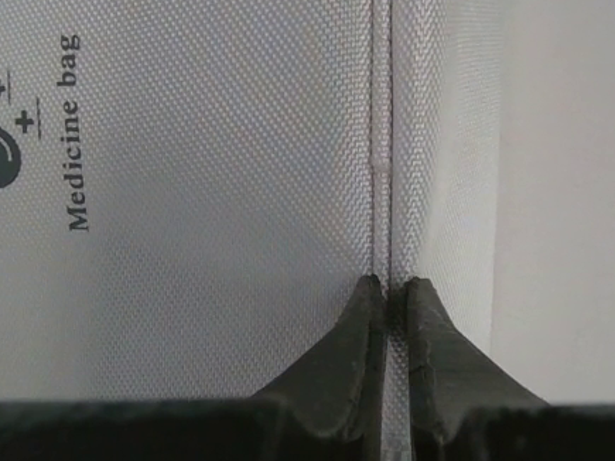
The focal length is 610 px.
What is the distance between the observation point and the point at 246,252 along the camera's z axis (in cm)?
16.2

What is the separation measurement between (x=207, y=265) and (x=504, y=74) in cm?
12.3

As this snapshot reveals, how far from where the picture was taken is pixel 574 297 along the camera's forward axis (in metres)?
0.20

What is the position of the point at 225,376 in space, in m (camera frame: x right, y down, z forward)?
(-0.021, 0.040, 0.171)

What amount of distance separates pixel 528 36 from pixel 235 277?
13.1 cm

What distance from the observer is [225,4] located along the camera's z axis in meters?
0.15

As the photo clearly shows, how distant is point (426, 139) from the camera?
0.14 m

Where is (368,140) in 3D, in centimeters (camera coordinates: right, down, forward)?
(1.5, -2.1, 14.3)

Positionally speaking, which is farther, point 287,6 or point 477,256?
point 477,256

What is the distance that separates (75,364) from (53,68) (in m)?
0.09

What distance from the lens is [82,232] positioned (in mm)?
184

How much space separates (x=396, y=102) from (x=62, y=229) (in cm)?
10.5

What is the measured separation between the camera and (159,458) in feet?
0.11

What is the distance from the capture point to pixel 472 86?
0.17 m

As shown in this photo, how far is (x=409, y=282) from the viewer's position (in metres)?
0.14

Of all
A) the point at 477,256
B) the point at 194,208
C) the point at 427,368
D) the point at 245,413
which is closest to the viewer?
the point at 245,413

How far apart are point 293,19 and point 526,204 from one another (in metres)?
0.11

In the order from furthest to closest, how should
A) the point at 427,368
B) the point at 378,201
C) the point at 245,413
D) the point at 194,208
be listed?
the point at 194,208 → the point at 378,201 → the point at 427,368 → the point at 245,413

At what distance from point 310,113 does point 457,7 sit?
0.05 m

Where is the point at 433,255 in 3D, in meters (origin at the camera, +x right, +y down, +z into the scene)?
(0.032, 0.006, 0.153)

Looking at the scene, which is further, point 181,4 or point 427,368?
point 181,4

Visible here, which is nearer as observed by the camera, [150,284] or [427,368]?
[427,368]

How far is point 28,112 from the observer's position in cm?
18.3
